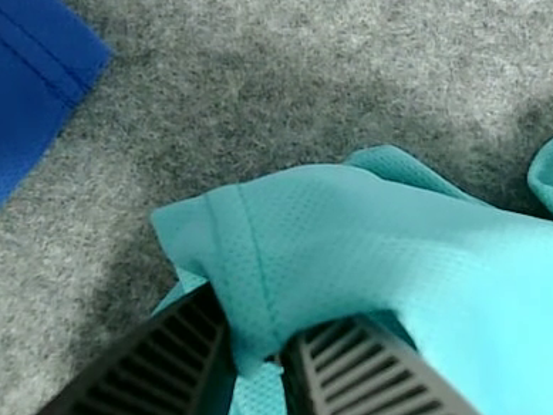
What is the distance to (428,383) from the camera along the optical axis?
9.2 centimetres

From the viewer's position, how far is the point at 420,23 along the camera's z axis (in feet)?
0.592

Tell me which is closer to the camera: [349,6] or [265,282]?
[265,282]

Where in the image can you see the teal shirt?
[518, 313]

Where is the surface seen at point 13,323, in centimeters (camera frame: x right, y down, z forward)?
(-6.9, 3.0, 17.1)

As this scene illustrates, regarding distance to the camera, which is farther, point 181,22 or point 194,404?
point 181,22

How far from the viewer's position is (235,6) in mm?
177

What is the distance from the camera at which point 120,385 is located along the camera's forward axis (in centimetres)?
9.5

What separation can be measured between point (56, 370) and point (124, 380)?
86mm

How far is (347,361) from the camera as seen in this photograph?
0.099 metres

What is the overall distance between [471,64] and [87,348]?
13.1 centimetres

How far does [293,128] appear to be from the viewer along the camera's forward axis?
6.98 inches

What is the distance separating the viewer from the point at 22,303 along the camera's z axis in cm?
17.1

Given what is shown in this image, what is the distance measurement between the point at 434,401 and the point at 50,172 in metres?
0.122

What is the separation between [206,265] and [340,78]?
8.1cm

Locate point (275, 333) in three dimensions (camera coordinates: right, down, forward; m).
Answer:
(0.000, 0.022, 0.112)

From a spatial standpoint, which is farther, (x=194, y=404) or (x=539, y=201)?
(x=539, y=201)

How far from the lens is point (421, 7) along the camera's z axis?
181 millimetres
